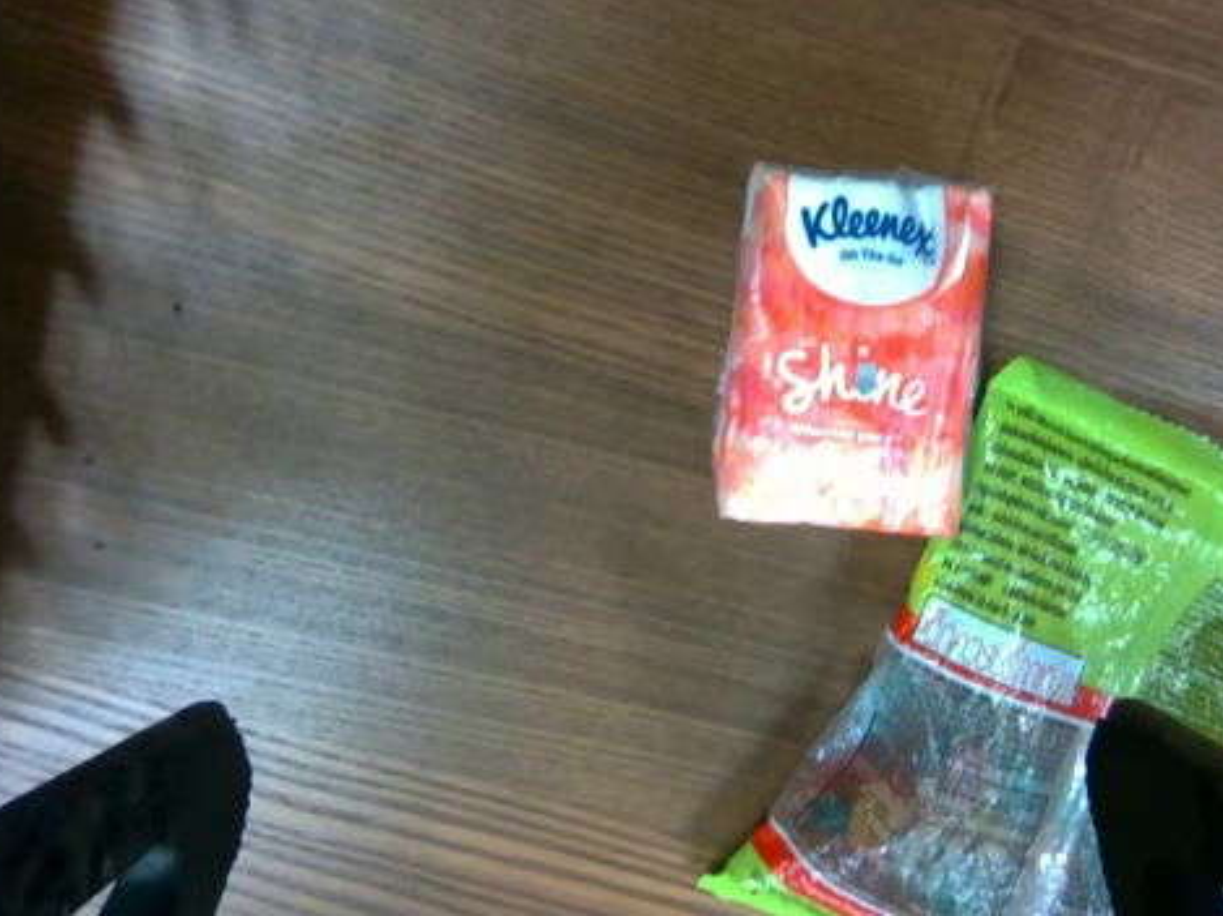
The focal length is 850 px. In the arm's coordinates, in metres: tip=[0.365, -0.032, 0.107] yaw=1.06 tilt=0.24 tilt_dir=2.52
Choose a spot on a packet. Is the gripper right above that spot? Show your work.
Packet: pixel (864, 249)
Going straight down, the gripper lands at: (654, 478)
Gap right in the picture: about 0.041 m
Gap up in the picture: about 0.056 m
Picture right, in the arm's axes = (cos(yaw), sin(yaw)) = (cos(1.06), sin(1.06)) = (0.489, 0.872)
Picture up, in the arm's axes = (-sin(yaw), cos(yaw)) = (-0.872, 0.489)
Move = gap right * picture right + gap up * picture up = 0.041 * (0.489, 0.872) + 0.056 * (-0.872, 0.489) = (-0.029, 0.063) m
New position = tip + move = (0.365, -0.032) + (-0.029, 0.063) = (0.336, 0.031) m
Length of the move = sqrt((-0.029)^2 + 0.063^2) = 0.069 m
Lined up (within 0.02 m)? 0.069 >= 0.02, so no
